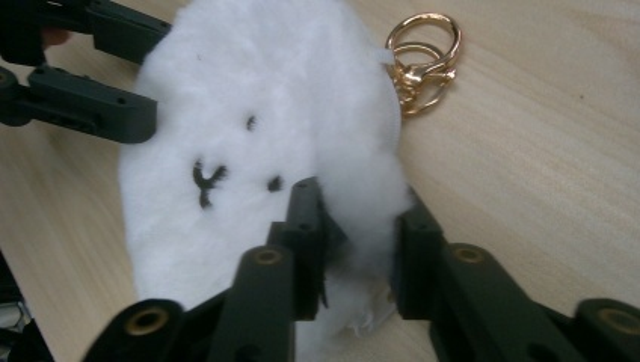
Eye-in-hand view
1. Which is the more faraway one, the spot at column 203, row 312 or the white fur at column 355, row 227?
the white fur at column 355, row 227
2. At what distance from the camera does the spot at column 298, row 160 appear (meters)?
about 0.100 meters
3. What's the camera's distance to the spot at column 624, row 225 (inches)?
about 3.7 inches
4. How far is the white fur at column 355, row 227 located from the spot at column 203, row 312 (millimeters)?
about 39 millimeters
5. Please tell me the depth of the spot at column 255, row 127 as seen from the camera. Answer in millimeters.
about 112 millimeters
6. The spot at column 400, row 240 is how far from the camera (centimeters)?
about 7.8 centimeters
